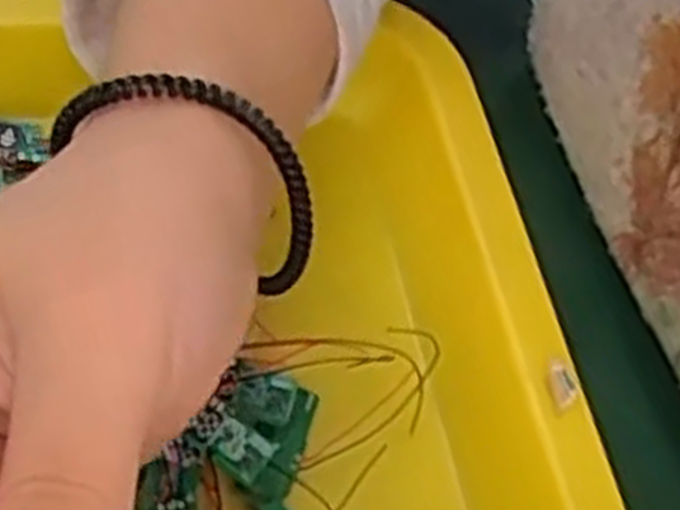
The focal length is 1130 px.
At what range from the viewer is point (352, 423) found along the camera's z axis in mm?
283

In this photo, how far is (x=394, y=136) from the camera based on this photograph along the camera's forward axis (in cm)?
32.0

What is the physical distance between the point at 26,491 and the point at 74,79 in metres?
0.201

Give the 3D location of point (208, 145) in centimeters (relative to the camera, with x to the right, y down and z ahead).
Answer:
(-2.3, -1.9, 19.2)

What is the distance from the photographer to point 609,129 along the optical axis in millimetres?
316

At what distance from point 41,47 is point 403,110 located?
0.339ft

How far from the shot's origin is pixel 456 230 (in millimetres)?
313

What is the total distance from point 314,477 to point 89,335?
135 mm

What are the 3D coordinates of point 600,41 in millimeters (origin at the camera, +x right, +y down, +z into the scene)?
(65, -56, 310)

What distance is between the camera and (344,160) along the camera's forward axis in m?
0.320

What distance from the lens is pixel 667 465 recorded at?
0.314 meters

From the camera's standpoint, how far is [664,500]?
30.8 centimetres

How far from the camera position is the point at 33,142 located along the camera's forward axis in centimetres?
30.7

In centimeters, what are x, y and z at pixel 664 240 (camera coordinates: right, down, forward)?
(7.6, -0.4, 29.4)

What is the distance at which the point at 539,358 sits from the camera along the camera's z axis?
11.15 inches

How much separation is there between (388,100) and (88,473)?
0.195 metres
